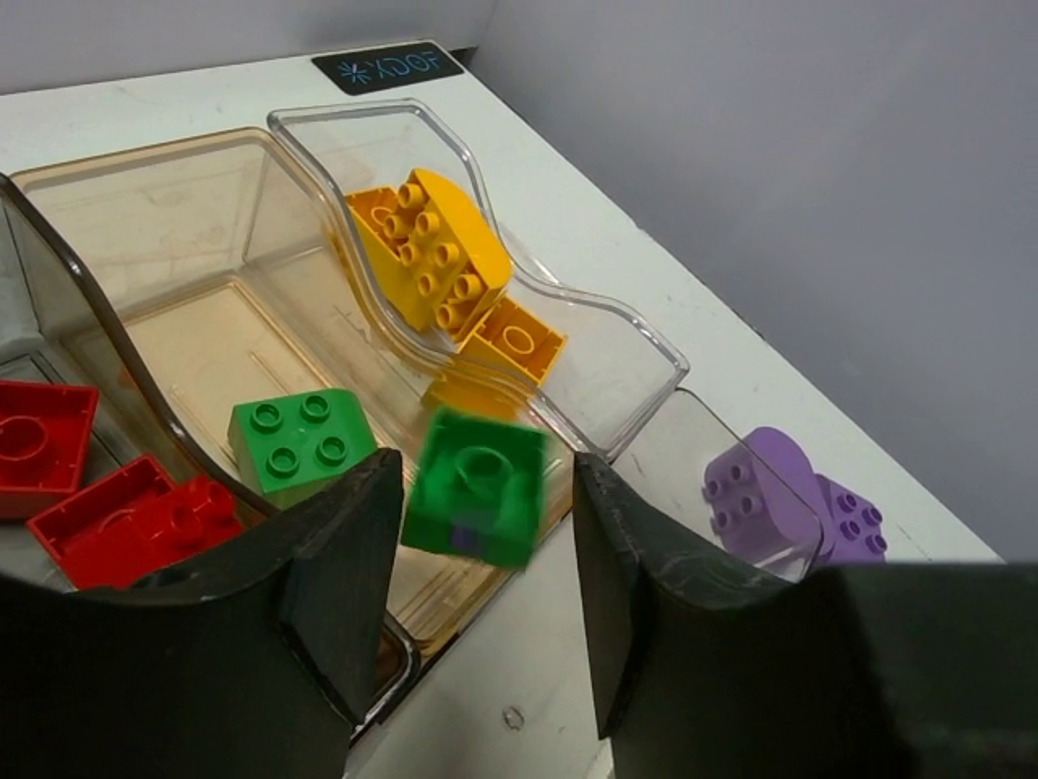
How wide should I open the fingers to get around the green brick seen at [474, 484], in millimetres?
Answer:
Something like 30 mm.
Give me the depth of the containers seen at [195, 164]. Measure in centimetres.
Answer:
Estimated at 19.9 cm.
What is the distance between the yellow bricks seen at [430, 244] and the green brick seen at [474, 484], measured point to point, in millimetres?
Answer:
About 130 mm apart.
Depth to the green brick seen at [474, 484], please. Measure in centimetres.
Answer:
Its depth is about 14.4 cm.
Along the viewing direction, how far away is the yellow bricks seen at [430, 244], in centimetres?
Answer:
It's 24.5 cm away.
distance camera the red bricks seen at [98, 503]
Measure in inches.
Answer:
Somewhere near 6.5 in.
